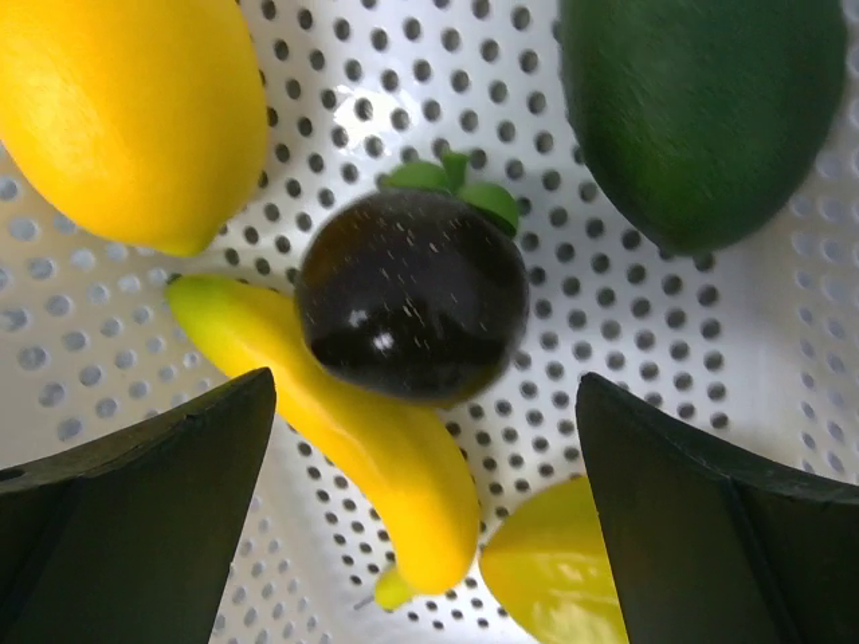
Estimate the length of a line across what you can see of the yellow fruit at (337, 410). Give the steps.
Real span ~ 13.0 cm
Edges: (248, 286), (459, 581)
Span in the image = sqrt((459 - 248)**2 + (581 - 286)**2) = 363 px
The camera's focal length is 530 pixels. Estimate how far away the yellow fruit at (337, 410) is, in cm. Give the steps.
Depth = focal length * real span / span in the image = 530 * 13.0 / 363 = 19.0 cm
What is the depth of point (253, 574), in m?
0.208
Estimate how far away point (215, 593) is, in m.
0.114
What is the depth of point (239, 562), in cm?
20.3
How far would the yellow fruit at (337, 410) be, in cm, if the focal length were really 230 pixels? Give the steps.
Depth = focal length * real span / span in the image = 230 * 13.0 / 363 = 8.2 cm
